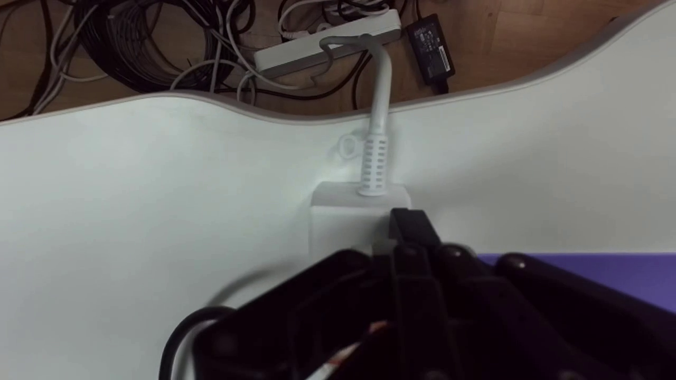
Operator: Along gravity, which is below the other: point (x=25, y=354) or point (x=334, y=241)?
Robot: point (x=25, y=354)
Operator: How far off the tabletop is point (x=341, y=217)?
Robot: 3.9 cm
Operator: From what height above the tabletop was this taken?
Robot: 20.6 cm
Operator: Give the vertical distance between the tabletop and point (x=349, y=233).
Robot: 3.9 cm
